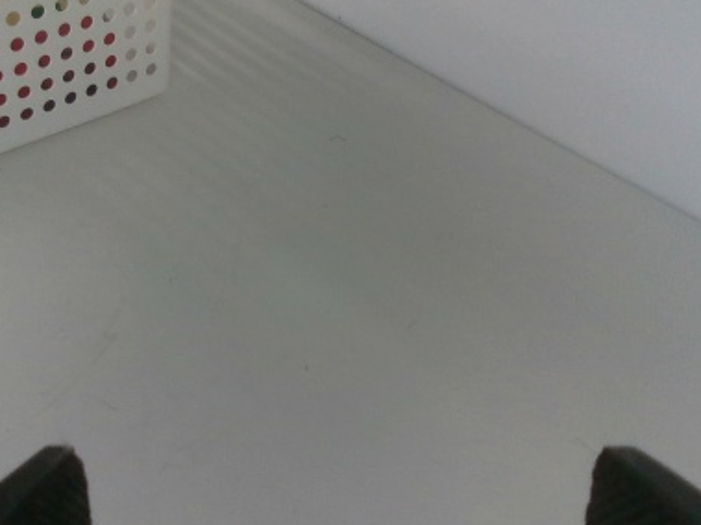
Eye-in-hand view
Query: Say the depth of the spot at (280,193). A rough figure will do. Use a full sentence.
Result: Along the camera's viewing axis, the spot at (280,193) is 20 in out.
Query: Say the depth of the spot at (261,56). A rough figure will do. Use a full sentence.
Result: Along the camera's viewing axis, the spot at (261,56) is 25 in out.
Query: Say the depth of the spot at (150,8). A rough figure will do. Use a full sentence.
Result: Along the camera's viewing axis, the spot at (150,8) is 21 in out.
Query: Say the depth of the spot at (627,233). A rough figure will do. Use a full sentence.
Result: Along the camera's viewing axis, the spot at (627,233) is 21 in out.
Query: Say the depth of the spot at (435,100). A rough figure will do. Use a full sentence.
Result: Along the camera's viewing axis, the spot at (435,100) is 24 in out.
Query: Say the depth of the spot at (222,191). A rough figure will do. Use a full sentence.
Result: Along the camera's viewing axis, the spot at (222,191) is 20 in out.
